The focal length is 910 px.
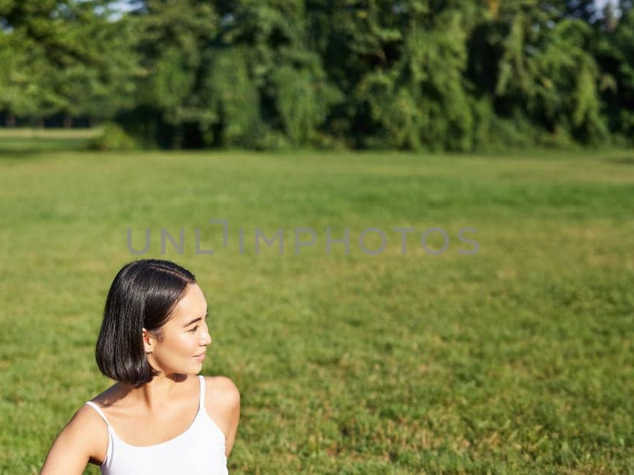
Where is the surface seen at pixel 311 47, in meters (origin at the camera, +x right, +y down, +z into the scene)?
(-0.26, -8.57, 41.06)

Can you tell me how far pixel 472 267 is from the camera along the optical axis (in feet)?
33.7

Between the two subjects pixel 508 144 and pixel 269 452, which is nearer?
pixel 269 452

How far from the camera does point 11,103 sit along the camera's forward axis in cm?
3280

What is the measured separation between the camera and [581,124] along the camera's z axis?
39.2 metres

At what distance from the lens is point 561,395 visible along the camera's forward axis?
5580 millimetres

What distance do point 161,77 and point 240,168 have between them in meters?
15.6

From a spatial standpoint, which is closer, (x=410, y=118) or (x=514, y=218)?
(x=514, y=218)

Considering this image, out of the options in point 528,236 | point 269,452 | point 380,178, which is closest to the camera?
point 269,452

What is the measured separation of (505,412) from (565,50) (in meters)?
36.8

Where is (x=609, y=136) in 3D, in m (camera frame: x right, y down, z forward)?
(12.61, -4.36, 39.46)

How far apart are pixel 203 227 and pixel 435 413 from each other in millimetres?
9286

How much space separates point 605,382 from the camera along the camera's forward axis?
5836 millimetres

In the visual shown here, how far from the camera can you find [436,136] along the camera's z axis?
127 feet

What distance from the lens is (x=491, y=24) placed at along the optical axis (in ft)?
126

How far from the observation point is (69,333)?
7.18 m

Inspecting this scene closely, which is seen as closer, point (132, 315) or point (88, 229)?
point (132, 315)

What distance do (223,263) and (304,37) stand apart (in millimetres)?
31699

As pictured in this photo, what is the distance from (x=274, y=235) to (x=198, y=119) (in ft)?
95.8

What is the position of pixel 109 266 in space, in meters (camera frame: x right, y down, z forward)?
(-2.40, 0.34, 10.46)

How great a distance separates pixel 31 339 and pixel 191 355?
4.77 meters

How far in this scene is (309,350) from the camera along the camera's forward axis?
667 cm

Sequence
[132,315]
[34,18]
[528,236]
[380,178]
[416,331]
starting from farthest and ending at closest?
[34,18] → [380,178] → [528,236] → [416,331] → [132,315]
